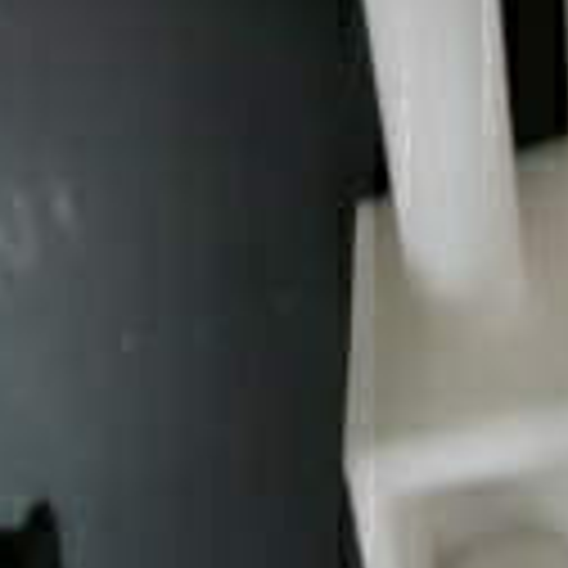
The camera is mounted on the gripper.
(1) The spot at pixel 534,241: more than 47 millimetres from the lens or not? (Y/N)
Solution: Y.
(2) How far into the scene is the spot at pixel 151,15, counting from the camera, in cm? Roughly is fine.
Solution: 10 centimetres or so.
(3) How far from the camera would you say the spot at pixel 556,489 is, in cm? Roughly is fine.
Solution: Somewhere near 12 centimetres.
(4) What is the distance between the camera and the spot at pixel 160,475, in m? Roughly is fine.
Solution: Depth: 0.13 metres.
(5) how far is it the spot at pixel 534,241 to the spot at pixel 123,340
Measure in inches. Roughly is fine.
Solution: Looks like 3 inches.
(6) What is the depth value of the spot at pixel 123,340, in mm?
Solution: Around 123 millimetres.
